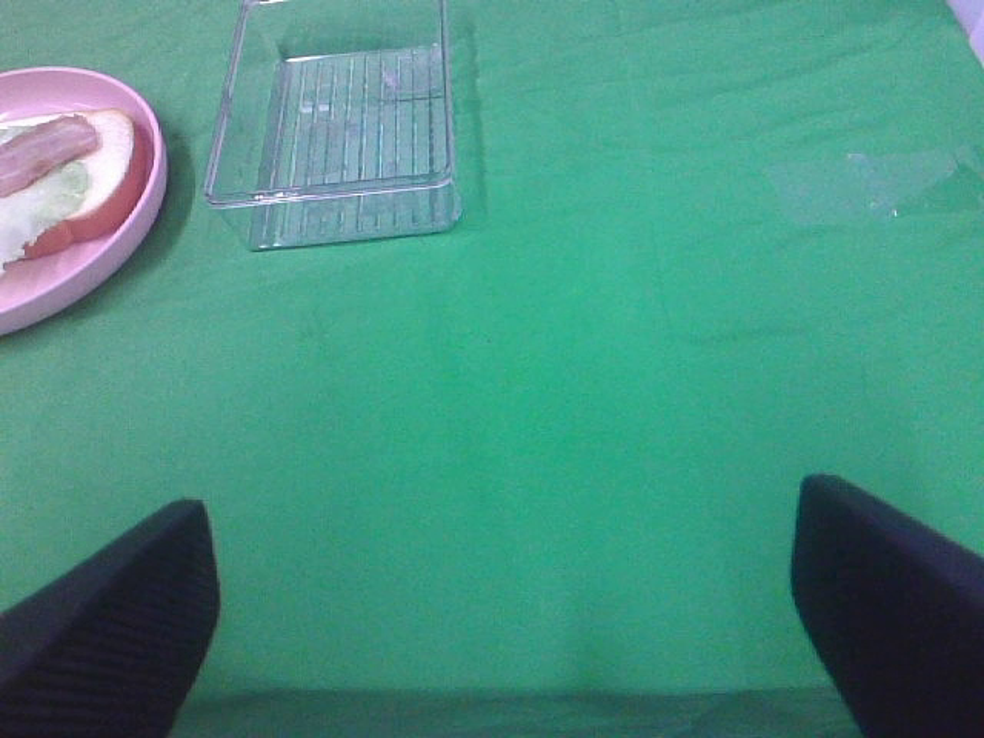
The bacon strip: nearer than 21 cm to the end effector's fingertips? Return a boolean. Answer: False
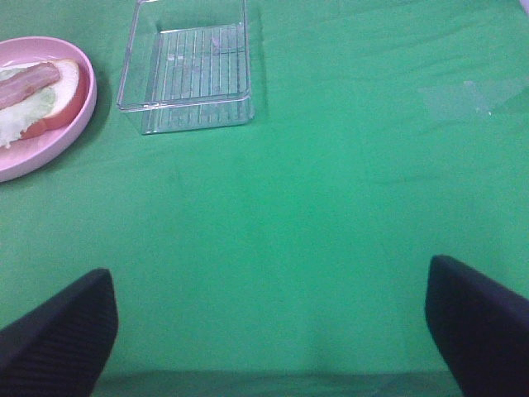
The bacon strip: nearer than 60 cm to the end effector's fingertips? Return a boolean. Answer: True
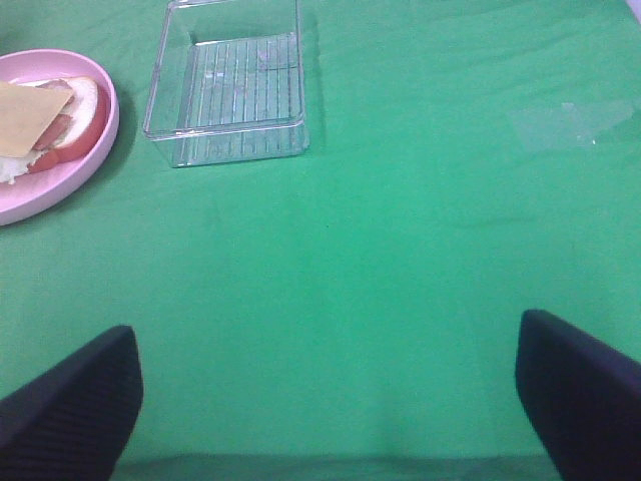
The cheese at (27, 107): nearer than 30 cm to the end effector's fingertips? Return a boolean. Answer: False
